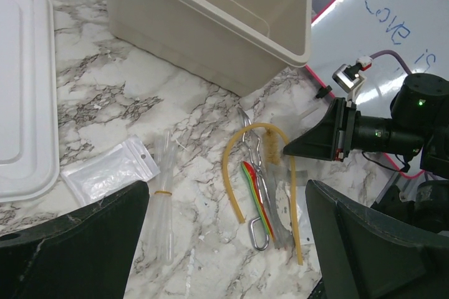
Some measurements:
Operator: If you counted objects on each side of the photo's vertical midline, which side's count, left or right, would leave out the white lid @ (x=6, y=93)?
Robot: right
Operator: To bring the amber rubber tubing @ (x=226, y=169) horizontally closer to the white lid @ (x=6, y=93), is moving it leftward in the image the wrong way?
Robot: no
Operator: Scanning the photo bottom row first and moving up, which gets encountered earlier, the amber rubber tubing @ (x=226, y=169) or the white lid @ (x=6, y=93)?
Robot: the amber rubber tubing
